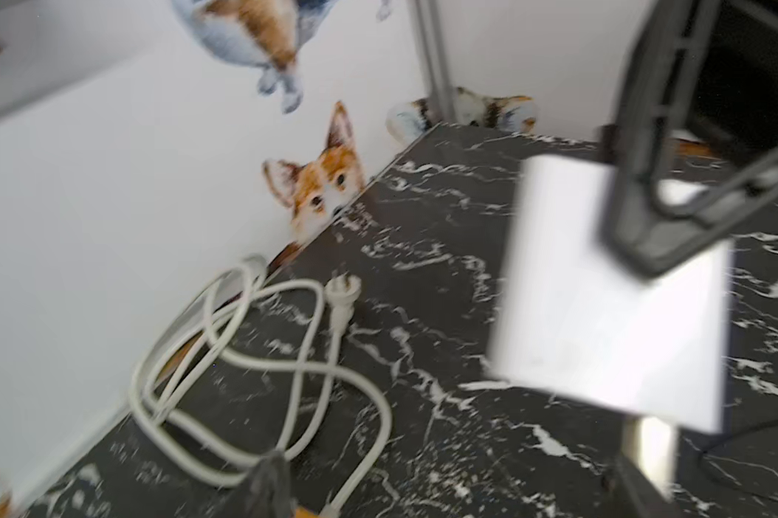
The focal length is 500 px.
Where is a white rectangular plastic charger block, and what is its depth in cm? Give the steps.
Position in the image: (606, 338)
Opposite edges: (502, 268), (728, 313)
Apparent span = sqrt((728 - 502)^2 + (313 - 268)^2) = 230 px
Actual span ≈ 4.8 cm
Depth = focal length * actual span / apparent span = 500 * 4.8 / 230 = 10.4 cm
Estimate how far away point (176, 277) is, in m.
0.496
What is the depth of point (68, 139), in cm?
40.5
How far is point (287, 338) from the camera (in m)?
0.479
